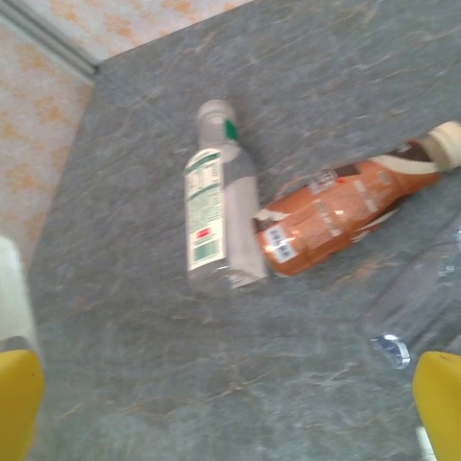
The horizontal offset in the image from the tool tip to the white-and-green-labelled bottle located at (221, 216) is 0.2 in to the left.
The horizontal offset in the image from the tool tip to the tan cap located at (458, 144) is 6.2 in to the right.
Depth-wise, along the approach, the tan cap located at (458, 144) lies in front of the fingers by 7.3 in.
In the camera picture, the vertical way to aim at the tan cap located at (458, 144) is up.
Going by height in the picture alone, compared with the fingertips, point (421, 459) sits lower.
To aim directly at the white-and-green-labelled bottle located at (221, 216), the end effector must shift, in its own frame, down.
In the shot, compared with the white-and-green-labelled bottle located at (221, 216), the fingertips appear lower.
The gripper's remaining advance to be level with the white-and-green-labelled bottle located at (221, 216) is 8.5 in.
